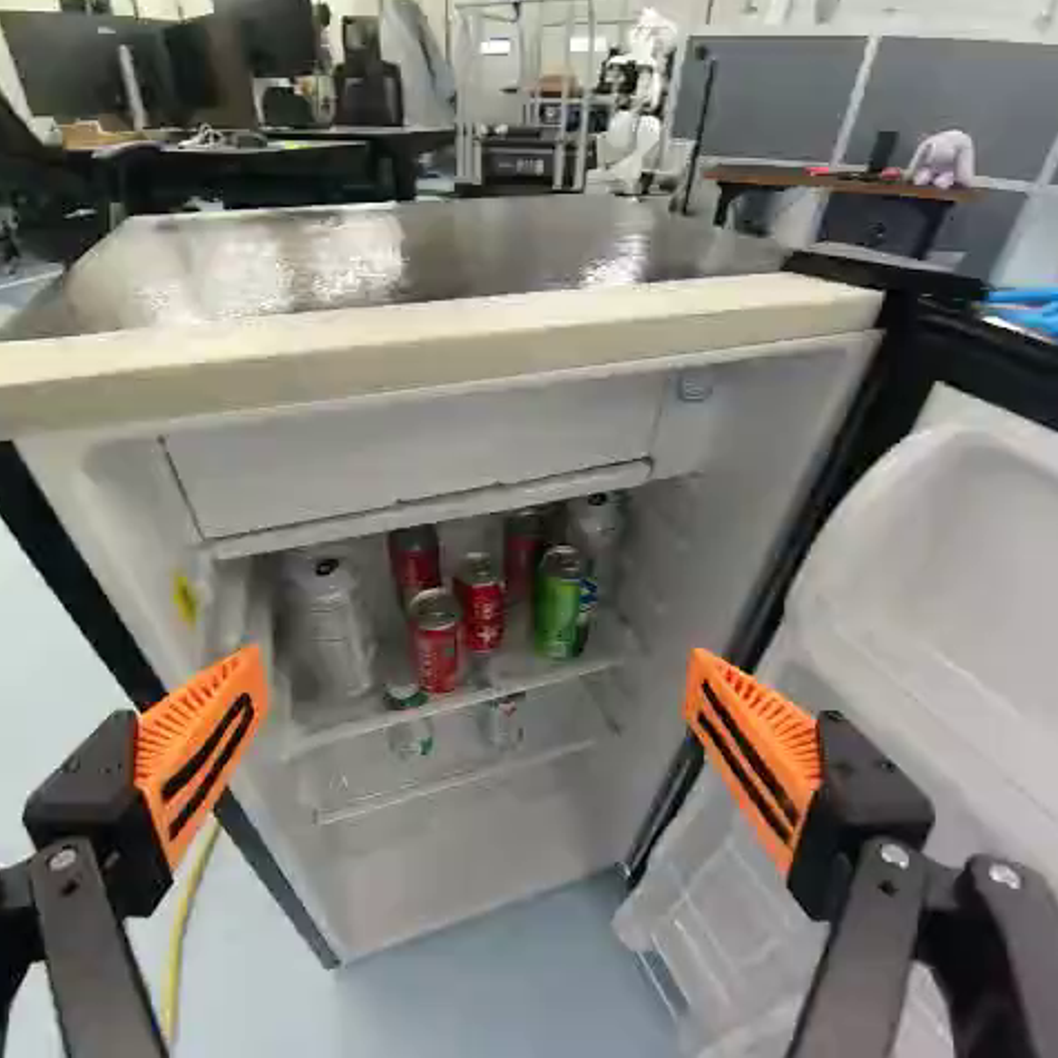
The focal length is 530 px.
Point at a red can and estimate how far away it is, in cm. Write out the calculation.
Position in the image: (433, 611)
Endpoints: (433, 589), (438, 691)
Span in pixels = √((438 − 433)² + (691 − 589)²) = 102 px
Real span ≈ 10.6 cm
Depth = focal length × real span ÷ span in pixels = 530 × 10.6 ÷ 102 = 55.1 cm
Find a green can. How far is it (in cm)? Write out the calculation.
Position in the image: (560, 618)
Endpoints: (561, 546), (561, 658)
Span in pixels = 658 − 546 = 112 px
Real span ≈ 12.1 cm
Depth = focal length × real span ÷ span in pixels = 530 × 12.1 ÷ 112 = 57.3 cm
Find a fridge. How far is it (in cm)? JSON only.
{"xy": [243, 395], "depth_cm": 21.5}
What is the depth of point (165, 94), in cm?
204.1
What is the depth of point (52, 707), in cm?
97.8
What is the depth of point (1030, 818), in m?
0.237
